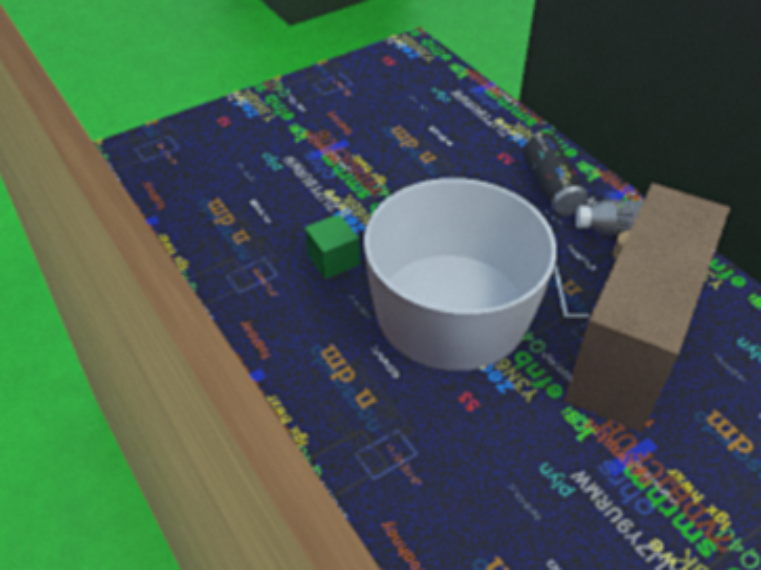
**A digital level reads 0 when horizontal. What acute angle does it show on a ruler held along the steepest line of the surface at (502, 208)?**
Approx. 85 deg

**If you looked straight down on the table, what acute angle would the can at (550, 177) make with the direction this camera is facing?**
Approx. 13 deg

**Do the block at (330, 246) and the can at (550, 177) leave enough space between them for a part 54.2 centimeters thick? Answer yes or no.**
No

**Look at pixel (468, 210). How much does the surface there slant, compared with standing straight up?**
Approx. 6 deg

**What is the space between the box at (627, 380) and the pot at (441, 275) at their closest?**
Approx. 6.2 centimeters

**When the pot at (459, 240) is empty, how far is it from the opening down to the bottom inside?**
Approx. 12.1 centimeters

